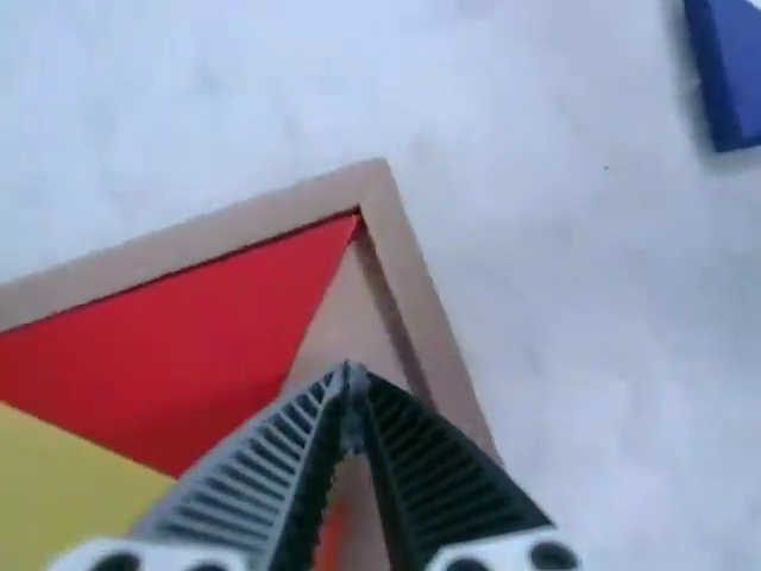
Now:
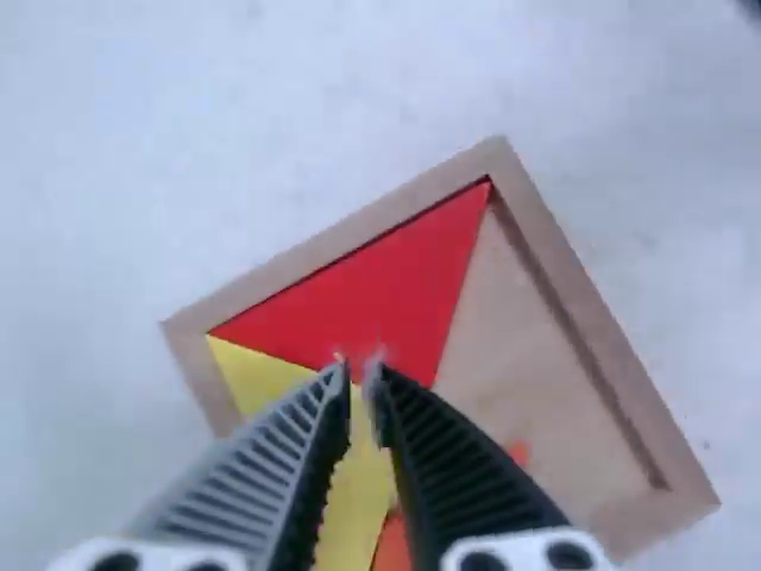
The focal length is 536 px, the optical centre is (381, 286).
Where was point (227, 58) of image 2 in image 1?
out of view
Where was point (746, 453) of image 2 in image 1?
out of view
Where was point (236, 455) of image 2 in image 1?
on the gripper
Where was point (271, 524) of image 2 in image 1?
on the gripper
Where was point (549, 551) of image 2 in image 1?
on the gripper
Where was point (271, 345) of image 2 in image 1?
[10, 393]
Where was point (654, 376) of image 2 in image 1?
hidden
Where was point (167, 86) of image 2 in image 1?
out of view
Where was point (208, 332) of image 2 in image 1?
out of view
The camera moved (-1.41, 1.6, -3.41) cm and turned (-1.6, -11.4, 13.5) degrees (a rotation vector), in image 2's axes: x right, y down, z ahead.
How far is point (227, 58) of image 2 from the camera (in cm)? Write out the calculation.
Same point in image 1: out of view, so can't triangulate
Estimated depth ≈ 17.3 cm
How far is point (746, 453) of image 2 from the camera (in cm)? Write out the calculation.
Same point in image 1: out of view, so can't triangulate
Estimated depth ≈ 15.1 cm
